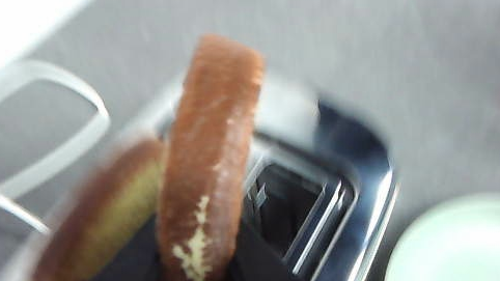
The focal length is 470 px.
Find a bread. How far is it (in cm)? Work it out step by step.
Pixel: (200, 200)
Opposite edges: (161, 186), (241, 198)
Apparent span = √((241 − 161)² + (198 − 186)²) = 81 px
Real span ≈ 1.4 cm
Distance = focal length × real span ÷ apparent span = 470 × 1.4 ÷ 81 = 8.1 cm
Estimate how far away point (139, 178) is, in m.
0.23
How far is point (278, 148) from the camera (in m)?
0.27
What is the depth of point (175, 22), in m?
0.64
